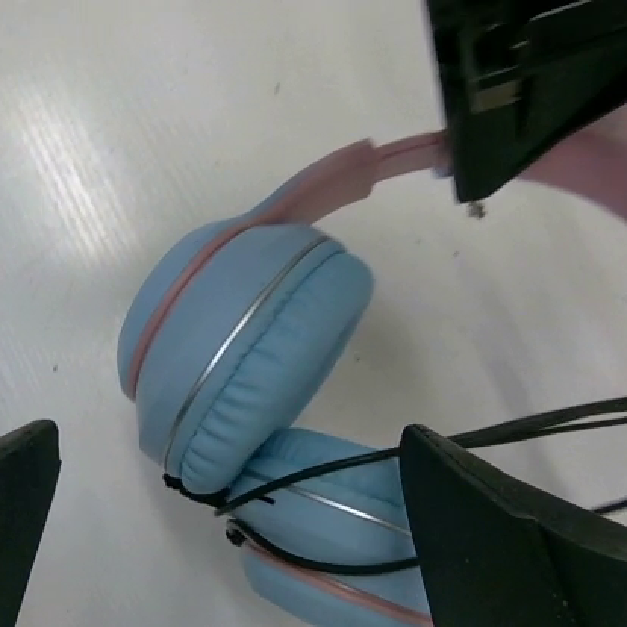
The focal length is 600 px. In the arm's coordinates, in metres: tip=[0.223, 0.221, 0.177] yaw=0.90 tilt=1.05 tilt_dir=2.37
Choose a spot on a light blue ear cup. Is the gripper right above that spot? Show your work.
Light blue ear cup: pixel (255, 333)
Where the gripper would land: (221, 437)
Gap right in the picture ≈ 0.009 m
Gap up in the picture ≈ 0.027 m
Picture right, in the arm's axes = (cos(yaw), sin(yaw)) = (cos(0.90), sin(0.90)) = (0.622, 0.783)
Picture up, in the arm's axes = (-sin(yaw), cos(yaw)) = (-0.783, 0.622)
Move = gap right × picture right + gap up × picture up = 0.009 × (0.622, 0.783) + 0.027 × (-0.783, 0.622) = (-0.016, 0.024) m
Goal = tip + move = (0.223, 0.221) + (-0.016, 0.024) = (0.207, 0.245) m
Distance to move = √((-0.016)² + 0.024²) = 0.029 m
Lined up (within 0.02 m)? 0.029 ≥ 0.02, so no
